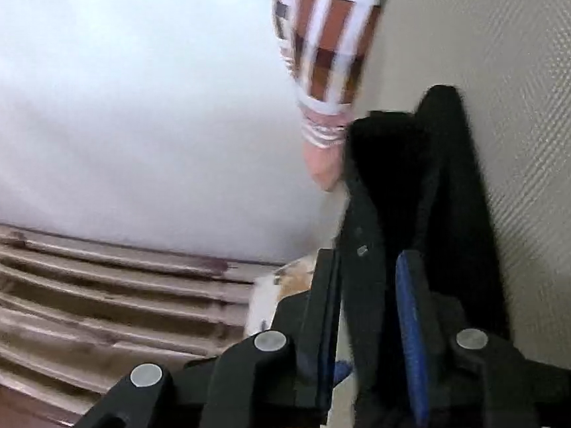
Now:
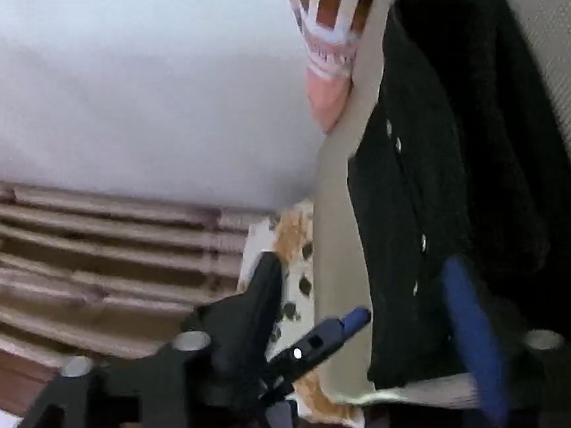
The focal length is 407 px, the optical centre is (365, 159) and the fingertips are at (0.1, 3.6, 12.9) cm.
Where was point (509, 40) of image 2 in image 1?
[455, 173]
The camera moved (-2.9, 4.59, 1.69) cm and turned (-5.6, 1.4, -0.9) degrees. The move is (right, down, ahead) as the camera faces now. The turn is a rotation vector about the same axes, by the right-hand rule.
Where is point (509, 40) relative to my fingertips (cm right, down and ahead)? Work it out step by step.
In image 1: (455, 173)
Lens distortion: too large to triangulate
Depth by eye ≈ 19.9 cm
Right of the camera ≈ 7.6 cm
Down from the camera ≈ -6.3 cm
From the fingertips = (right, down, depth) − fingertips = (7.6, -6.3, 19.9) − (0.1, 3.6, 12.9) = (7.5, -9.9, 7.0) cm
Between the fingers? no
